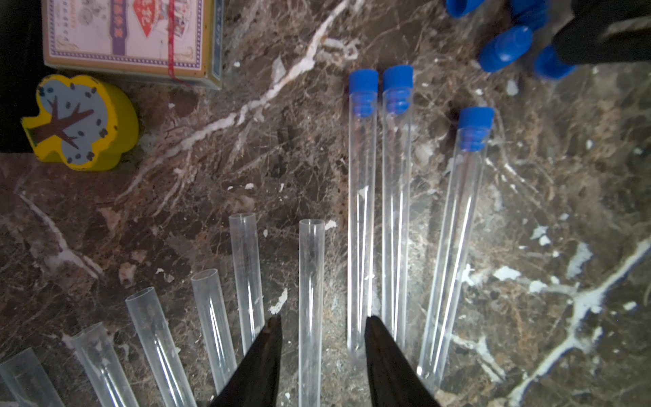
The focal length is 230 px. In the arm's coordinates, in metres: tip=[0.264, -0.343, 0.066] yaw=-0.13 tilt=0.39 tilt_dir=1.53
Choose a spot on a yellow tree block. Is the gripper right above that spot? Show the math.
Yellow tree block: at (81, 123)
Where the gripper would land: (323, 275)
Offset right in the image ≈ -0.133 m
Offset up in the image ≈ 0.086 m
Image right, in the arm's axes = (cos(yaw), sin(yaw)) = (cos(-0.13), sin(-0.13)) = (0.992, -0.130)
Image up, in the arm's axes = (-sin(yaw), cos(yaw)) = (0.130, 0.992)
Move = offset right * image right + offset up * image up = -0.133 * (0.992, -0.130) + 0.086 * (0.130, 0.992) = (-0.121, 0.103) m
Goal = tip + move = (0.264, -0.343) + (-0.121, 0.103) = (0.143, -0.240) m
Distance to move = sqrt((-0.121)^2 + 0.103^2) = 0.159 m
Lined up (within 0.02 m)? 0.159 >= 0.02, so no
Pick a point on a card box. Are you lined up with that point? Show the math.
Card box: at (130, 36)
Where the gripper would land: (323, 275)
Offset right in the image ≈ -0.098 m
Offset up in the image ≈ 0.126 m
Image right, in the arm's axes = (cos(yaw), sin(yaw)) = (cos(-0.13), sin(-0.13)) = (0.992, -0.130)
Image up, in the arm's axes = (-sin(yaw), cos(yaw)) = (0.130, 0.992)
Move = offset right * image right + offset up * image up = -0.098 * (0.992, -0.130) + 0.126 * (0.130, 0.992) = (-0.081, 0.138) m
Goal = tip + move = (0.264, -0.343) + (-0.081, 0.138) = (0.183, -0.205) m
Distance to move = sqrt((-0.081)^2 + 0.138^2) = 0.160 m
Lined up (within 0.02 m)? 0.160 >= 0.02, so no
